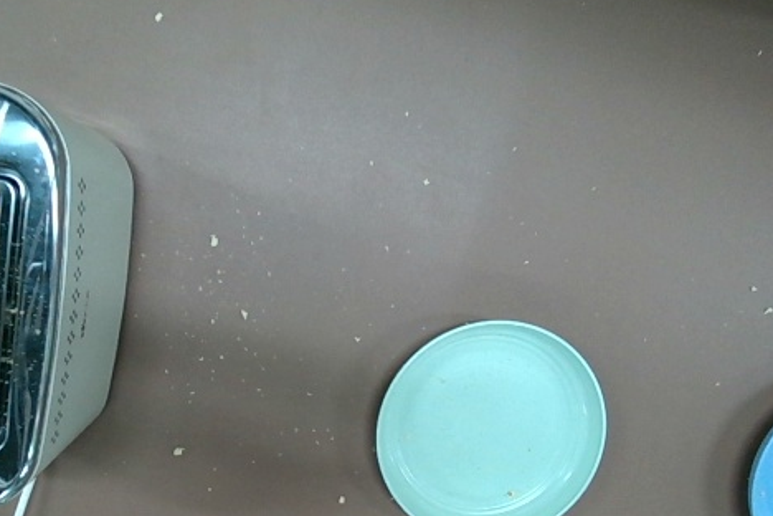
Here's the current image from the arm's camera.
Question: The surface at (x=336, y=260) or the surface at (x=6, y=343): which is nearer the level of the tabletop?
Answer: The surface at (x=336, y=260) is lower.

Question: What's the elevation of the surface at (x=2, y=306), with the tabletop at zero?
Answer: It's 180 mm up.

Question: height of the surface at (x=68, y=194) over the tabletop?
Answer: It's 170 mm up.

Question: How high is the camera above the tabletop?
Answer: It's 541 mm up.

